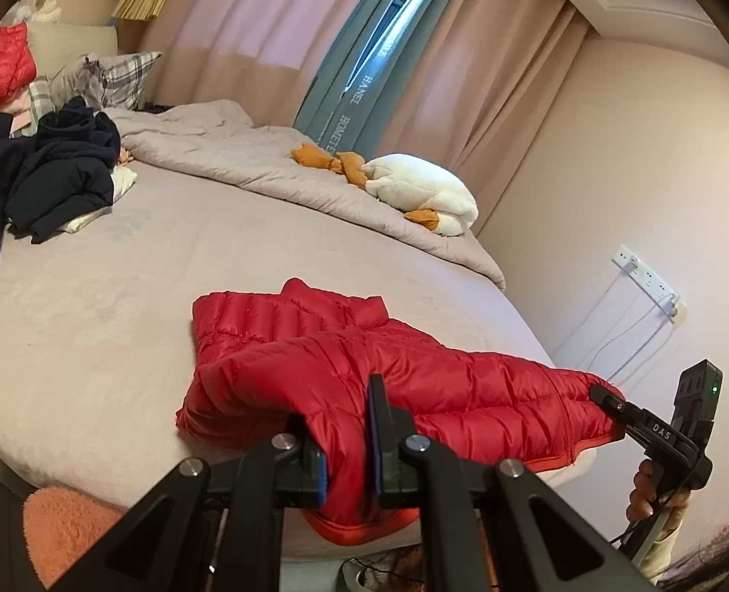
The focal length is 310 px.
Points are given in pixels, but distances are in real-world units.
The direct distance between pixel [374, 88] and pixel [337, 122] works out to 0.271 m.
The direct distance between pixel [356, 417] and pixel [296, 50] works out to 1.663 m.
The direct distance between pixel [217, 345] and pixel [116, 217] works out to 0.462 m.
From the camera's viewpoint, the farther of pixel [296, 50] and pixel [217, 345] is pixel [296, 50].
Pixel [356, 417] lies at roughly 0.092 m from the camera.
